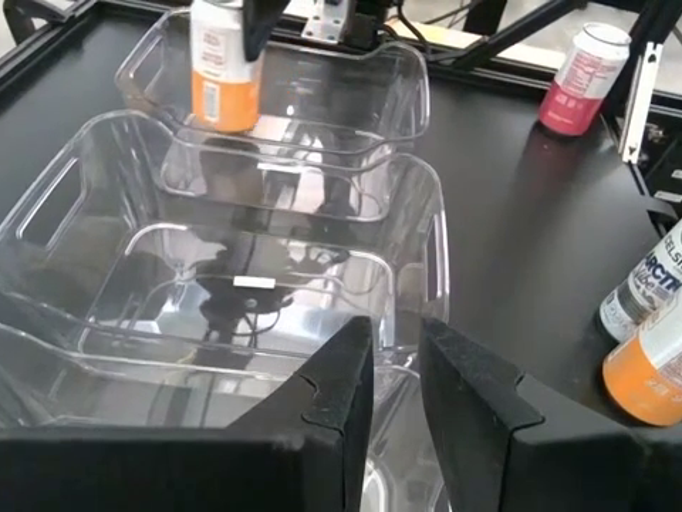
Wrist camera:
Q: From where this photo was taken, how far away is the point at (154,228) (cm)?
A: 40.2
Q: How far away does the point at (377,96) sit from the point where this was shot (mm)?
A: 590
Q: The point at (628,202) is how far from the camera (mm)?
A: 512
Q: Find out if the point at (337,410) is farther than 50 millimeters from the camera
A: yes
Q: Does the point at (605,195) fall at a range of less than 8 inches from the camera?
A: no
